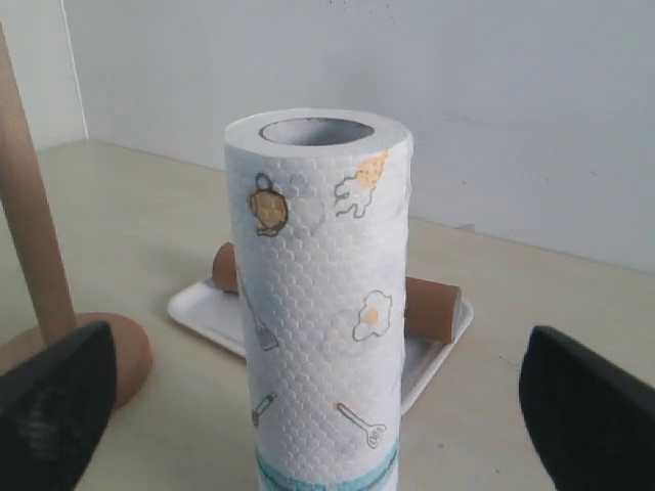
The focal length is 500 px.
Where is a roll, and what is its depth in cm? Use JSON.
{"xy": [319, 186], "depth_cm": 18.5}
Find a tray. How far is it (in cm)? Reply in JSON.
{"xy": [203, 309], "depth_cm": 50.6}
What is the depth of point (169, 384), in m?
0.413
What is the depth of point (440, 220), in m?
0.702
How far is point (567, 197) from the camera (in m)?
0.597
